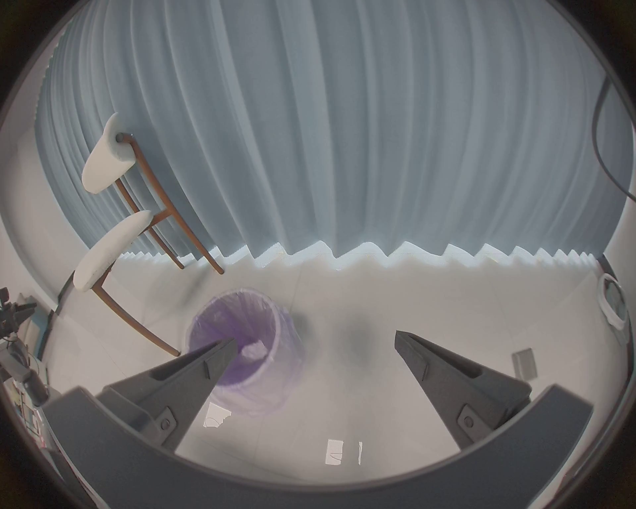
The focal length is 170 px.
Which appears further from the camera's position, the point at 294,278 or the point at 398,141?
the point at 294,278

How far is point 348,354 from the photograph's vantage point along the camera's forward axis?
17.82 inches

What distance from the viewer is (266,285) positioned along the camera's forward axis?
0.688 metres

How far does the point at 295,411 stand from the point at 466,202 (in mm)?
804

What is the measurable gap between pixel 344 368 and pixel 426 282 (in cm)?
42.4

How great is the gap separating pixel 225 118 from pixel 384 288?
31.18 inches

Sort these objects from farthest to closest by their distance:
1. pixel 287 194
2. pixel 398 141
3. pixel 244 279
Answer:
pixel 244 279 > pixel 287 194 > pixel 398 141

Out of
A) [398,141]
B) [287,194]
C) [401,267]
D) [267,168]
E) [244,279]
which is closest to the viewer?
[398,141]

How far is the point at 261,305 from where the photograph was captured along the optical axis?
359mm

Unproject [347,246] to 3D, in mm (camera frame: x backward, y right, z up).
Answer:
(-670, 122, 33)

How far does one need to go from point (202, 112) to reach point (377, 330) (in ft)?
2.827

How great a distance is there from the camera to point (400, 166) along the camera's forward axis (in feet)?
1.362

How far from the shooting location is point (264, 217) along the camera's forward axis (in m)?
0.698

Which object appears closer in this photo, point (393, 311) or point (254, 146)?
point (254, 146)

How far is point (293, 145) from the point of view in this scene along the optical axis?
477mm

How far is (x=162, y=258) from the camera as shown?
3.192ft

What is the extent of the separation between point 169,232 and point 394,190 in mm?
1061

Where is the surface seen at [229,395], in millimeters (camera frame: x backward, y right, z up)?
(-228, -156, -249)

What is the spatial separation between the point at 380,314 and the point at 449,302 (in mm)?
257

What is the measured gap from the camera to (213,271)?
79.7 cm

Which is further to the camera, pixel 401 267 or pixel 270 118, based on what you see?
pixel 401 267

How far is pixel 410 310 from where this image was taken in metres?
0.514

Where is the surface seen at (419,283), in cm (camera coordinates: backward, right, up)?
(-57.4, 38.1, -10.8)
